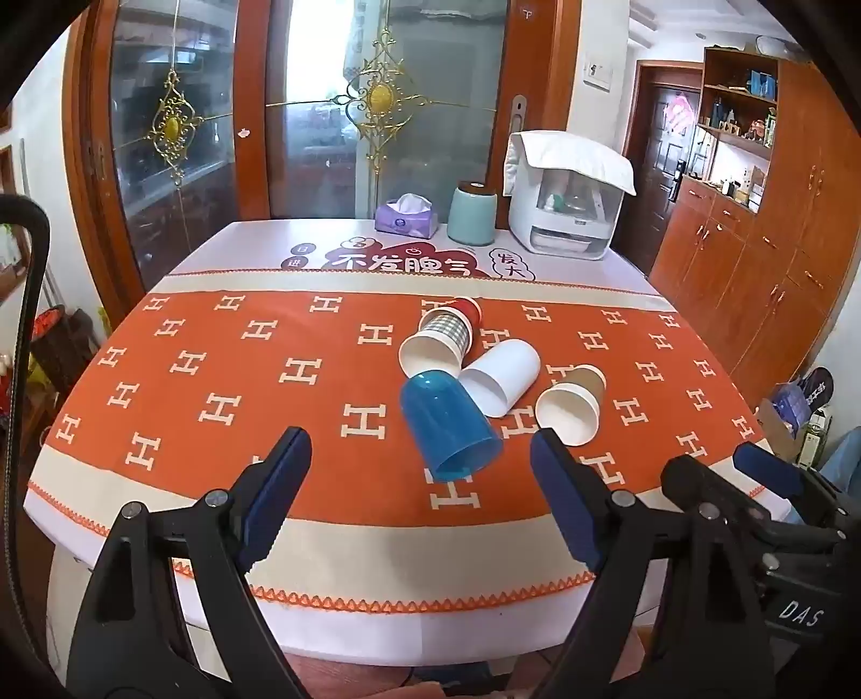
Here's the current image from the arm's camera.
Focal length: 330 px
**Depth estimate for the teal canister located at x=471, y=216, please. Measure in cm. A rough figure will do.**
approx. 69 cm

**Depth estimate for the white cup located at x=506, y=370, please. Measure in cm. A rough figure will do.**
approx. 34 cm

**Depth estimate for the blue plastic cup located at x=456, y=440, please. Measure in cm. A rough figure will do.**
approx. 26 cm

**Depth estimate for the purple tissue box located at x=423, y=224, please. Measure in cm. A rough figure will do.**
approx. 72 cm

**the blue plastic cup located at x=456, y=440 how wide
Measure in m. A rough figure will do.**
approx. 0.06 m

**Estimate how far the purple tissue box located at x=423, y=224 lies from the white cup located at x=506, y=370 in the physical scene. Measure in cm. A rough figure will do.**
approx. 48 cm

